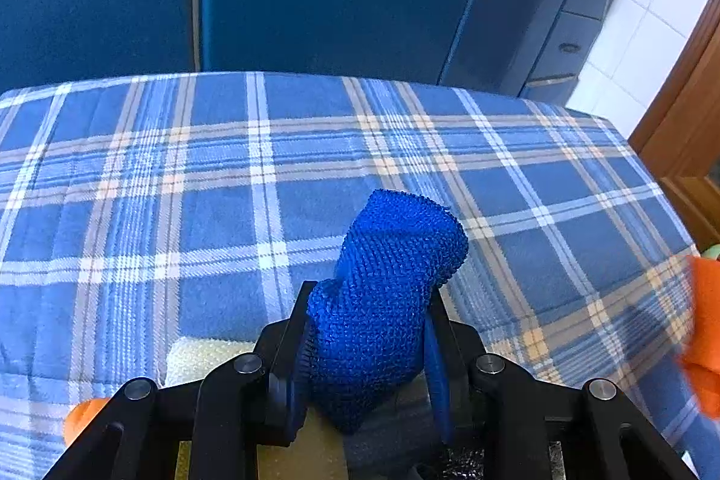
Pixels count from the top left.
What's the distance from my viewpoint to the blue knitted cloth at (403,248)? 0.119 m
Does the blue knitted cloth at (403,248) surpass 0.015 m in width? yes
